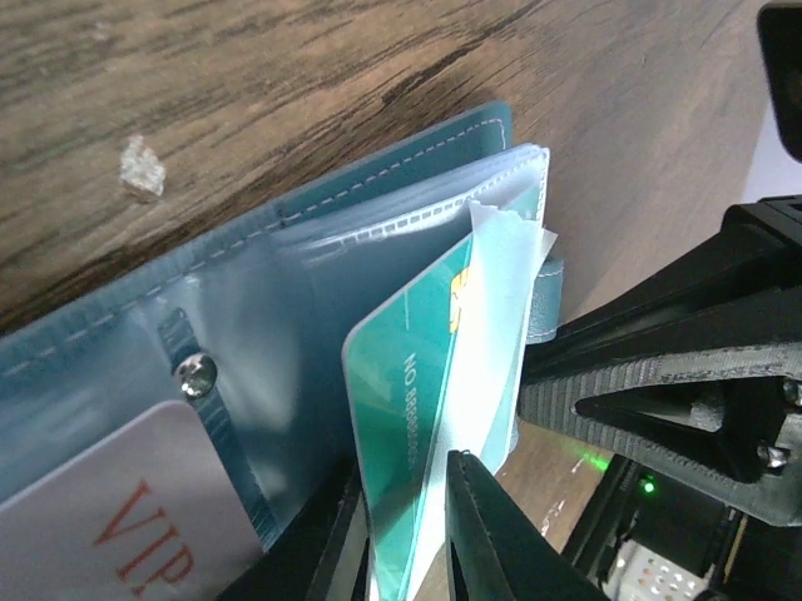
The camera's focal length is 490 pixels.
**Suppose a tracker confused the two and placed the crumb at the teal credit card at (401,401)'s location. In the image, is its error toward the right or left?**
right

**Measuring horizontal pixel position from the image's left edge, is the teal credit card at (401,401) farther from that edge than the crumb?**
yes

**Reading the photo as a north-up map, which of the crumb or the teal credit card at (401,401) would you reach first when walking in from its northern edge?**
the crumb

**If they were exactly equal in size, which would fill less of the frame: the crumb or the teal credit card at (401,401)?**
the teal credit card

